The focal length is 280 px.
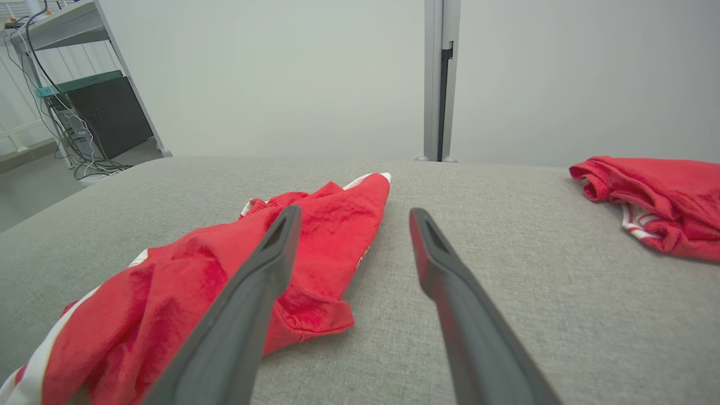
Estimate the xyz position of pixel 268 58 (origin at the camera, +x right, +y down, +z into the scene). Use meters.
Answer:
(-0.228, -0.360, 0.687)

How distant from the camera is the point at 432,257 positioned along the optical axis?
0.082 meters

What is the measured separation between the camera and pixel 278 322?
0.509 ft

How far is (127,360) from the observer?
0.484 ft

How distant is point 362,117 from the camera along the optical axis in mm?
688

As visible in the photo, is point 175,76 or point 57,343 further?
point 175,76

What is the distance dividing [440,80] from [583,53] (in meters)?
0.259

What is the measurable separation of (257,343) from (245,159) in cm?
47.6

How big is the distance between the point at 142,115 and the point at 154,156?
443 millimetres

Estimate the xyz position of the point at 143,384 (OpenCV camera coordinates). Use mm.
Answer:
(-122, 105, 149)

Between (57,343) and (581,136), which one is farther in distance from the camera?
(581,136)

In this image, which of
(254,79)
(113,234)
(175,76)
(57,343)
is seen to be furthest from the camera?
(175,76)

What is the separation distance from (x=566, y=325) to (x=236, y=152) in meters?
0.938

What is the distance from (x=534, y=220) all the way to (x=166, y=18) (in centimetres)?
97.9

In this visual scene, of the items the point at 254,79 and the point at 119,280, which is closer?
the point at 119,280

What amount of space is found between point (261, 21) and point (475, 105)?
53.5 centimetres

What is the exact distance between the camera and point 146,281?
17.2 cm

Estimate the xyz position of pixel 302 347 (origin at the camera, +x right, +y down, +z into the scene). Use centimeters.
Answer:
(-3.6, 9.6, 17.7)

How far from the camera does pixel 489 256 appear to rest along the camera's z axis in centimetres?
22.2

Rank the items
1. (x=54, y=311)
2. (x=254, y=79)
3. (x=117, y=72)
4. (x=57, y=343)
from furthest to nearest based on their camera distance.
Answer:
(x=117, y=72)
(x=254, y=79)
(x=54, y=311)
(x=57, y=343)

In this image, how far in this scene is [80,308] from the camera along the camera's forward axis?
6.35 inches

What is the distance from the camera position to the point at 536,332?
16.7cm

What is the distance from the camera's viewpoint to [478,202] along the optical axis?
29.0cm
